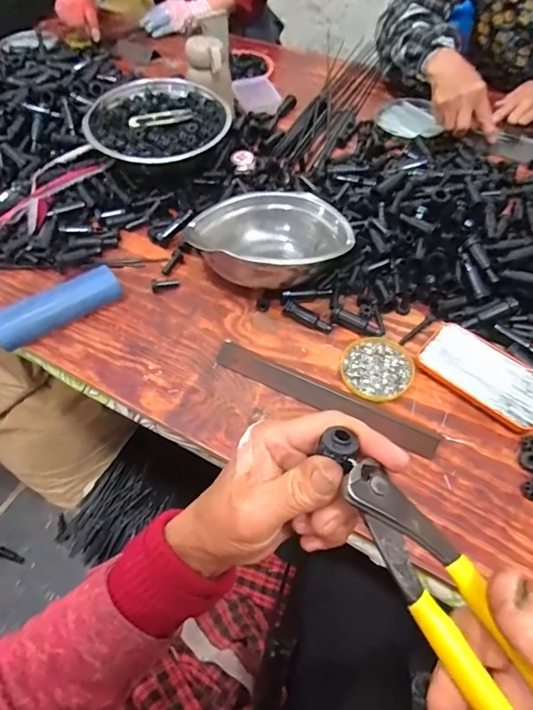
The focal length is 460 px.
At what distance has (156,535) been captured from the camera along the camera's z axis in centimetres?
29.0

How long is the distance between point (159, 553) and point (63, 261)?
504 millimetres

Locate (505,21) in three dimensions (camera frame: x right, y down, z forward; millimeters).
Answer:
(499, -699, 954)

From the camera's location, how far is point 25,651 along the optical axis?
296 mm

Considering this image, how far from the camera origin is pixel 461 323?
0.573 meters

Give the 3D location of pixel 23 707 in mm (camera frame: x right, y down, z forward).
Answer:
(-151, 219, 283)

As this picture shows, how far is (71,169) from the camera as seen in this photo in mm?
731

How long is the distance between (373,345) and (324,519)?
354 mm

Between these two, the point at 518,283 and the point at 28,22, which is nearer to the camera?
the point at 518,283

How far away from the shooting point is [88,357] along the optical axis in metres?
0.570

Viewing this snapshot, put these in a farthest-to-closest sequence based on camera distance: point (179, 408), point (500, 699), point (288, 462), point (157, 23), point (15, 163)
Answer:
point (157, 23)
point (15, 163)
point (179, 408)
point (288, 462)
point (500, 699)

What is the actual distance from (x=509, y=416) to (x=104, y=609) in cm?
43.0

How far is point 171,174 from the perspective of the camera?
2.385 feet

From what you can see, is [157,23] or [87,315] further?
[157,23]

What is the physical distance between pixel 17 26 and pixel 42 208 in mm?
852

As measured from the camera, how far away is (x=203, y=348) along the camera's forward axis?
578mm

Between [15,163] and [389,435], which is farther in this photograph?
[15,163]

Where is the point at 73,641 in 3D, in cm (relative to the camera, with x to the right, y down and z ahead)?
(-12.3, 18.3, 29.1)

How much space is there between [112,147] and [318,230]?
36.6cm

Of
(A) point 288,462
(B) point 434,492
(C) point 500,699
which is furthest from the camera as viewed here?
(B) point 434,492

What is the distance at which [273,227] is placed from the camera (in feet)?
2.135

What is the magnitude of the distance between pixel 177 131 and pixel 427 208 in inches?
16.84

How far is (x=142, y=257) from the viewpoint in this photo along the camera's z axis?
2.239 ft
